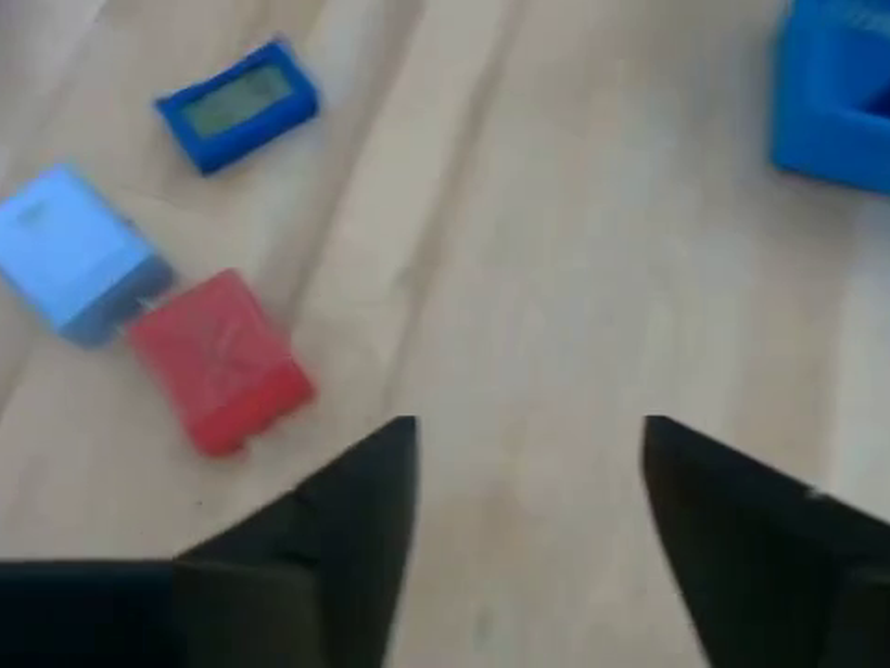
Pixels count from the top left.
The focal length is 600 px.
the small blue digital clock located at (232,112) width estimate (centimeters) ... 4
the red adapter located at (216,353) grasp width (centimeters) ... 4
est. length of the small blue digital clock located at (232,112) (centimeters) ... 6
depth to the light blue block located at (67,251) (centimeters) ... 22
closer one (the red adapter located at (216,353), the small blue digital clock located at (232,112)) ... red adapter
